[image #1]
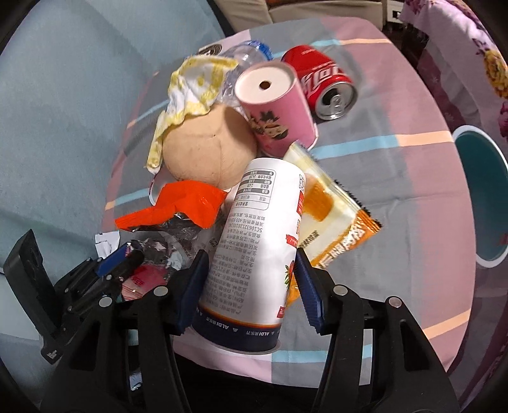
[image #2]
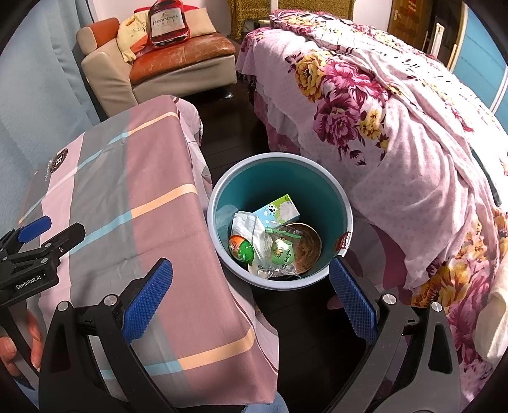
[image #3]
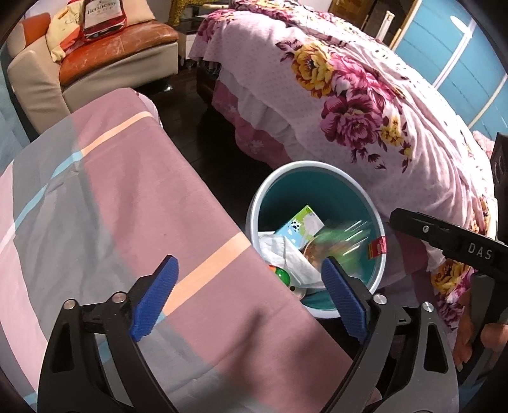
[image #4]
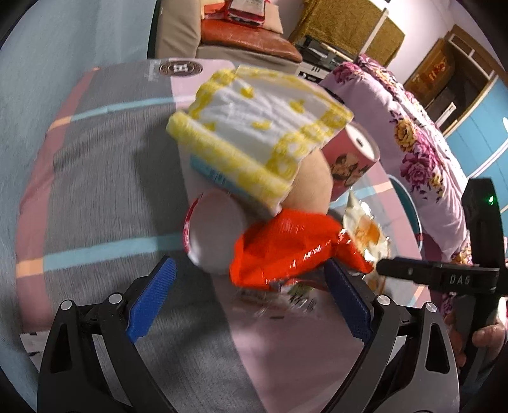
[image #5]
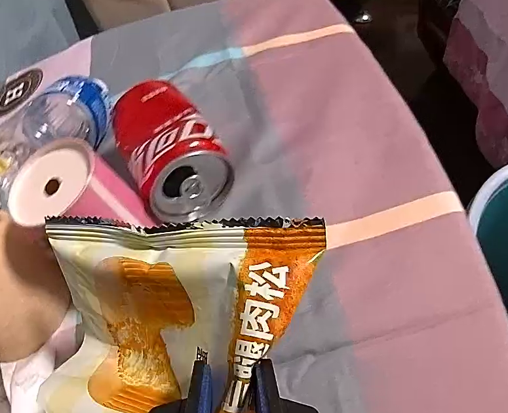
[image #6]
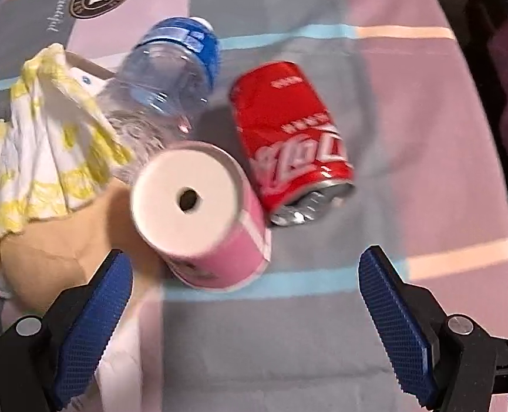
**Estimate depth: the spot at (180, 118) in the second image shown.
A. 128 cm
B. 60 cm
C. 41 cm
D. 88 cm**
C.

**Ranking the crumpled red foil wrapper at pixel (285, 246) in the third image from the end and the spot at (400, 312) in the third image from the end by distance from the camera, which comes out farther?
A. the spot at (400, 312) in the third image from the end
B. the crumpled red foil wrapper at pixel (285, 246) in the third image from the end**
B.

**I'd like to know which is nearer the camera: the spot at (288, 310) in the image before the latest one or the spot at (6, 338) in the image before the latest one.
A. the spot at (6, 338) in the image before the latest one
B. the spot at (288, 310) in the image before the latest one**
B.

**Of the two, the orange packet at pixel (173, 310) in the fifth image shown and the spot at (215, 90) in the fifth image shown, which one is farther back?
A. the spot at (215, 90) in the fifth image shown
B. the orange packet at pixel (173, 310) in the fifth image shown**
A.

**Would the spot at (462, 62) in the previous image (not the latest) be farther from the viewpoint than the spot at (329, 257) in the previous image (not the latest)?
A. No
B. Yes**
B.

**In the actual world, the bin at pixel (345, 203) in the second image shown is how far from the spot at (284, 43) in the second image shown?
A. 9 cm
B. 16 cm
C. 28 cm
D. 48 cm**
D.

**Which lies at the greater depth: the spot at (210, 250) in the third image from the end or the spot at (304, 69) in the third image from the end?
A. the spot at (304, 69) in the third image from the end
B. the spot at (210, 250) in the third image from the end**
A.

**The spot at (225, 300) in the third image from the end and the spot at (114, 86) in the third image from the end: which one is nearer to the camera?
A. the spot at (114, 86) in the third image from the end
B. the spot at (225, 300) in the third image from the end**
B.

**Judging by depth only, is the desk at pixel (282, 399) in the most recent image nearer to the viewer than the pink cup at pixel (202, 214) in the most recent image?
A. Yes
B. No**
B.

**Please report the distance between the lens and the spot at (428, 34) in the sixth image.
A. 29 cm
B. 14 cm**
A.

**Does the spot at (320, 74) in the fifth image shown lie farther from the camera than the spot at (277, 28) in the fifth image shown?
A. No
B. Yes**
A.

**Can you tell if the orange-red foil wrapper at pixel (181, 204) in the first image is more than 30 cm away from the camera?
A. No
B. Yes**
A.

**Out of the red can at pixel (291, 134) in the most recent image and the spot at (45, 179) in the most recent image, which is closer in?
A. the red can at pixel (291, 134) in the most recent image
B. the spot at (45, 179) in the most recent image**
B.

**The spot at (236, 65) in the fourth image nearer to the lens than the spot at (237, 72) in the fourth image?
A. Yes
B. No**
B.

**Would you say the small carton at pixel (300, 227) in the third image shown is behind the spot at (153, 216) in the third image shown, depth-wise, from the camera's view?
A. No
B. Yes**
B.

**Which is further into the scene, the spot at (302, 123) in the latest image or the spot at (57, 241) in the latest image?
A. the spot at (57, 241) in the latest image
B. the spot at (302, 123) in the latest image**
B.

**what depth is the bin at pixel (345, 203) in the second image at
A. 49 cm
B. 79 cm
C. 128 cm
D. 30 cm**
D.

